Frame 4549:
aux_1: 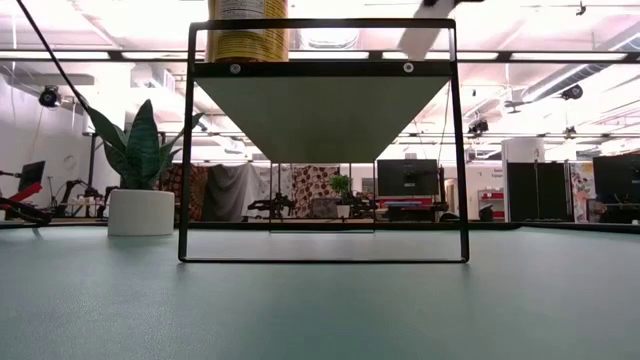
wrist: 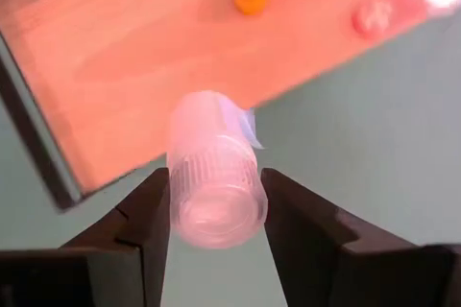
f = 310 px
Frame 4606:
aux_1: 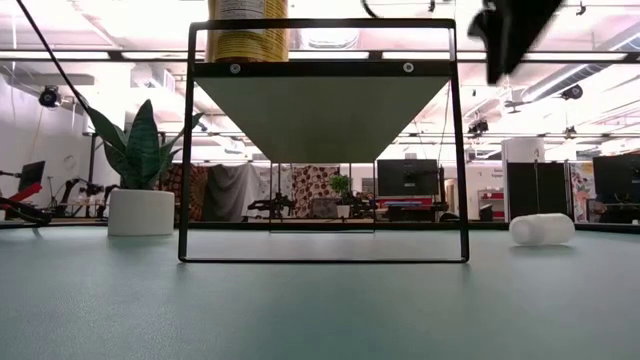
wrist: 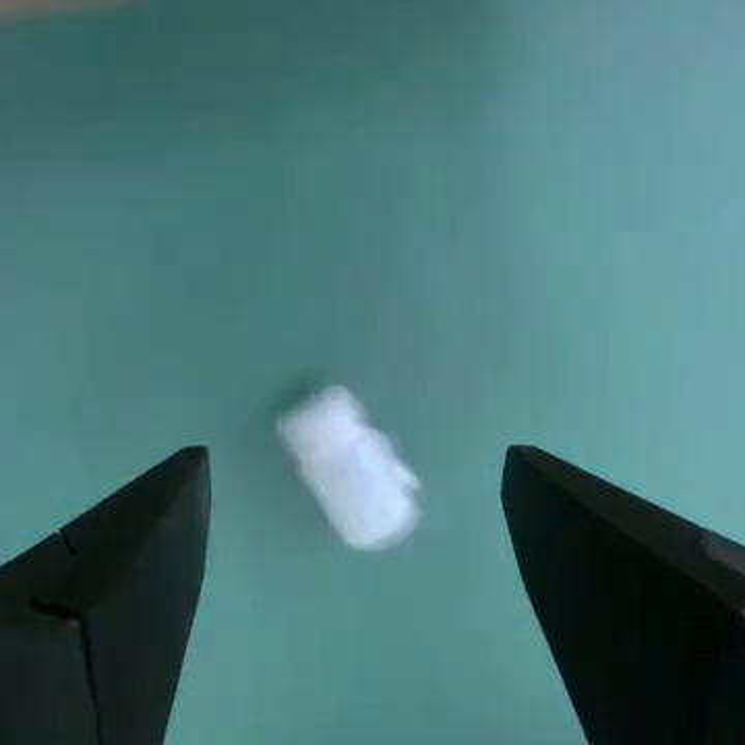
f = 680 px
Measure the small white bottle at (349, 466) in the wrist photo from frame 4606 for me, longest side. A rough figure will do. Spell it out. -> eight centimetres
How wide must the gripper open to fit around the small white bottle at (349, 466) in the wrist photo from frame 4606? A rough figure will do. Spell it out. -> four centimetres
